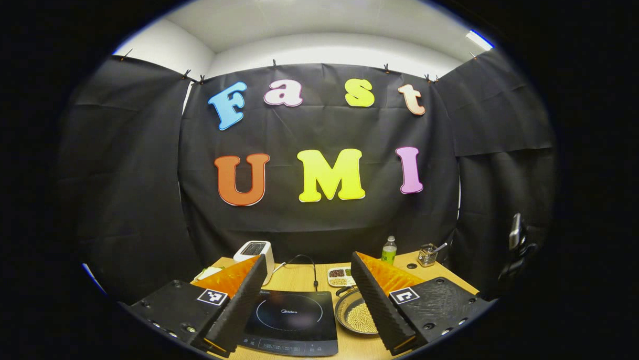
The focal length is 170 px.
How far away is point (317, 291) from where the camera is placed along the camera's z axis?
513mm

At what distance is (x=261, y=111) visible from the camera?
0.87 metres

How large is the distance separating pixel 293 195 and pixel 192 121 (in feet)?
2.90

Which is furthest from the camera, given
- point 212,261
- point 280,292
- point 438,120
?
point 438,120

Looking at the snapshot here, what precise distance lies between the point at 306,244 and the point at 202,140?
0.92 metres

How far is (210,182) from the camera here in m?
0.80

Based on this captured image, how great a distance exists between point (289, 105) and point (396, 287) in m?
1.02

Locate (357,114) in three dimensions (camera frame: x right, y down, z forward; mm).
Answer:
(226, -439, 913)

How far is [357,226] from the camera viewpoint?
855mm

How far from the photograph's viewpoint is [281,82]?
0.89 metres

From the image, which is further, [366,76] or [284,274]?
[366,76]

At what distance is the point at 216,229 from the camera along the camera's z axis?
2.559ft

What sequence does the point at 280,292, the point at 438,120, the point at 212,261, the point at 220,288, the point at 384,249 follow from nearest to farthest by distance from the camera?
the point at 220,288 → the point at 280,292 → the point at 384,249 → the point at 212,261 → the point at 438,120

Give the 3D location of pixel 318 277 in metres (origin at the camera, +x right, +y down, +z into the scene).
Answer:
(-0.001, 0.491, 0.628)

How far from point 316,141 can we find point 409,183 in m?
0.60

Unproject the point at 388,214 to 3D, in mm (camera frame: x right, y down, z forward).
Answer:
(388, 214, 865)

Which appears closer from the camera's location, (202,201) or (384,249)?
(384,249)

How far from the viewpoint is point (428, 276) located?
499 millimetres

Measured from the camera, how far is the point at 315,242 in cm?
83.0

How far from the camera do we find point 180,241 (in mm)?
640

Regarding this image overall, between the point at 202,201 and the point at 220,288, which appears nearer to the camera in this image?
the point at 220,288

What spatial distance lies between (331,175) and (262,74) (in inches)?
35.83

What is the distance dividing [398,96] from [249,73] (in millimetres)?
1056
